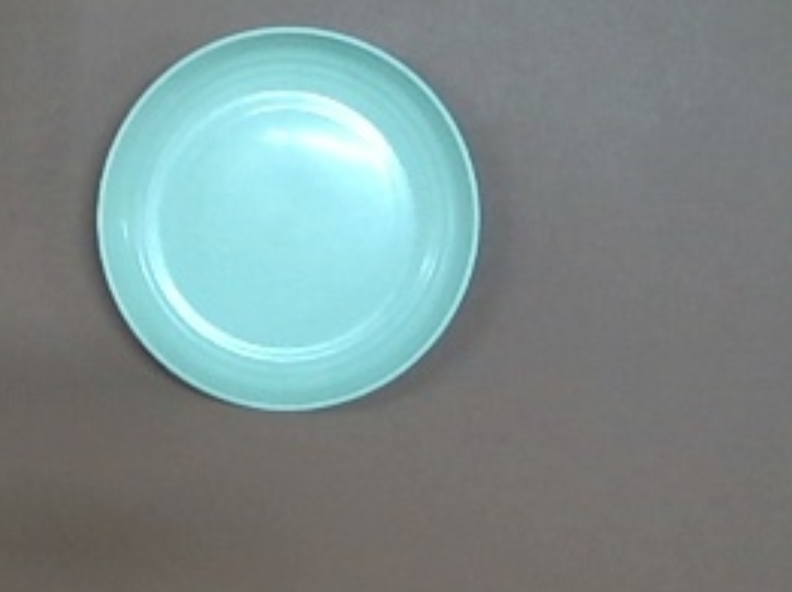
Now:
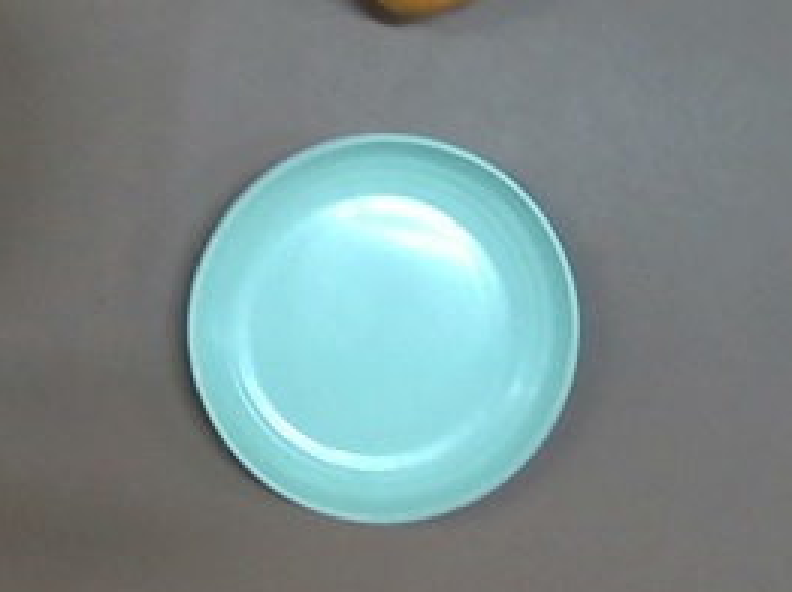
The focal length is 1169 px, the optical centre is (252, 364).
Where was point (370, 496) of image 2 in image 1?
[289, 386]
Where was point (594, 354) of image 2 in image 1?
[499, 232]
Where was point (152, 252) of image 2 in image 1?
[59, 162]
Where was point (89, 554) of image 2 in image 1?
[22, 465]
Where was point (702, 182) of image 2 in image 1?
[592, 54]
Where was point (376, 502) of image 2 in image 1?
[295, 392]
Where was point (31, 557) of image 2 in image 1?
out of view
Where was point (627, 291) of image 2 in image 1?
[526, 167]
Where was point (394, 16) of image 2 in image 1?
out of view
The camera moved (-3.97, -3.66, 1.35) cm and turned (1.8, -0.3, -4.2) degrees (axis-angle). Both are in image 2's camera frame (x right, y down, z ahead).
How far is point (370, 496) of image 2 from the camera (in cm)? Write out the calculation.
Same point in image 1: (289, 386)
Lens distortion: small
Without the rotation = (289, 386) rotated by (-1.8, 0.3, 4.2) degrees = (292, 426)
Shift in x = 292 − 370 = -78 px
Pixels from centre = 292 − 252 = 40 px
Depth = (focal length × move right − pixels from centre × move ahead) ÷ shift = (1169 × (-3.97) − 40 × 1.35) ÷ (-78) = (-4640.93 − 54) ÷ (-78) = -4694.93 ÷ (-78) = 60.2 cm
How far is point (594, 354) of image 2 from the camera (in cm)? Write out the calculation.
Same point in image 1: (499, 232)
Lens distortion: small
Without the rotation = (499, 232) rotated by (-1.8, 0.3, 4.2) degrees = (512, 288)
Shift in x = 512 − 594 = -82 px
Pixels from centre = 512 − 252 = 260 px
Depth = (focal length × move right − pixels from centre × move ahead) ÷ shift = (1169 × (-3.97) − 260 × 1.35) ÷ (-82) = (-4640.93 − 351) ÷ (-82) = -4991.93 ÷ (-82) = 60.9 cm
